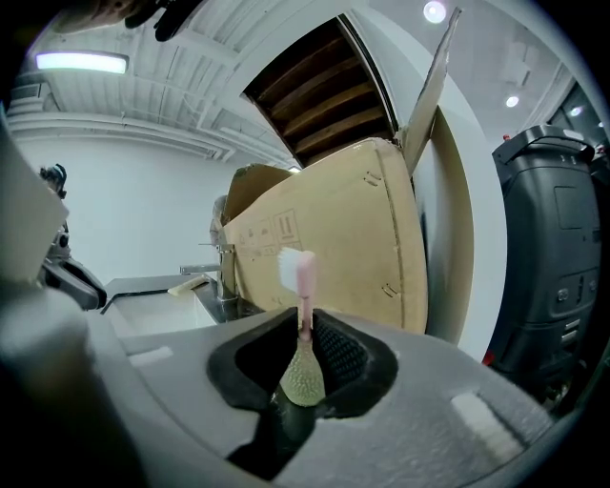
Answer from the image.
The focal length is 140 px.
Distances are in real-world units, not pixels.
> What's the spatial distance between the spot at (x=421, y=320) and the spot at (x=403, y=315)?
1.4 in.
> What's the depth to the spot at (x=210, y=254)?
80.2 in.
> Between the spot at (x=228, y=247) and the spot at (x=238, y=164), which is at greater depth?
The spot at (x=238, y=164).
